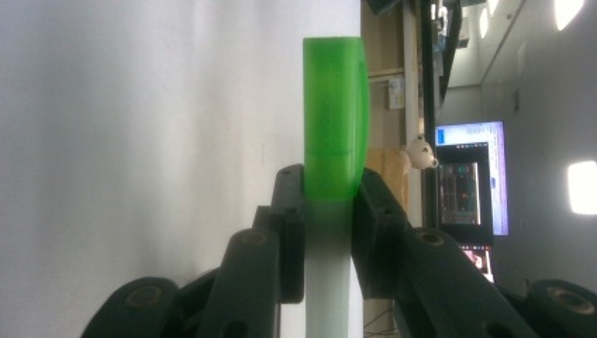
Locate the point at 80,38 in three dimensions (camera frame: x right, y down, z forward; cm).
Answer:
(-6.5, -4.0, 9.1)

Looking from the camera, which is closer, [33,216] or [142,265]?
[33,216]

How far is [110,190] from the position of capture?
0.10 meters

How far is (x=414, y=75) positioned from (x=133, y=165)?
1591 mm

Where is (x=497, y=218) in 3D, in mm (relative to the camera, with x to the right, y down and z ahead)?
(2302, 561, 3480)

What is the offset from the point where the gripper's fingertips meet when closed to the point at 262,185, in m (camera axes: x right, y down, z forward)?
(-0.031, 0.001, 0.080)

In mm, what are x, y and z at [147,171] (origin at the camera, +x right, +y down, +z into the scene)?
(-55, 0, 112)

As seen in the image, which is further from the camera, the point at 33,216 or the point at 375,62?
the point at 375,62

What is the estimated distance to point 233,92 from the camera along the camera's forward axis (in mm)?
166

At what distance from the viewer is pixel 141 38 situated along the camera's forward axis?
0.11 m

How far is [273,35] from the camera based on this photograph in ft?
0.70

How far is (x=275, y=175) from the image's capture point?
0.688ft

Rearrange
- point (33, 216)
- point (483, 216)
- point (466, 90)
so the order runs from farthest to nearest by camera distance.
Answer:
point (466, 90) → point (483, 216) → point (33, 216)

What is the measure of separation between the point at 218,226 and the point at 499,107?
4.33 m

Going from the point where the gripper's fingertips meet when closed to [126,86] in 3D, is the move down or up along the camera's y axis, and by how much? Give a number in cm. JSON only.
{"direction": "up", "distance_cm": 3.7}

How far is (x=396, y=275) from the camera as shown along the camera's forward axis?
0.248 ft

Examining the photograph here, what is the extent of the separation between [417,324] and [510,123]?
4.31 meters

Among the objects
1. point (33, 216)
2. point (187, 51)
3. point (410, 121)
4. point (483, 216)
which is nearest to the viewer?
point (33, 216)

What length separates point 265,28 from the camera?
202 mm

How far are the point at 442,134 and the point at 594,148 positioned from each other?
4.456 feet

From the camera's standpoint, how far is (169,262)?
0.12 m

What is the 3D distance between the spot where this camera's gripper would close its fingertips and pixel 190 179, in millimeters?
59

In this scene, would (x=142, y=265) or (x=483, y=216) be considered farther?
(x=483, y=216)

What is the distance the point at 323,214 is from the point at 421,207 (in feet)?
4.75

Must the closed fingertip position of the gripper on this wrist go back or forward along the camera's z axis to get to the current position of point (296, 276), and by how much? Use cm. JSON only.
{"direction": "back", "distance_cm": 3.2}

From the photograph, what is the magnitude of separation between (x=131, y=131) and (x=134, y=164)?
0.01 m

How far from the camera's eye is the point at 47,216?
8.2cm
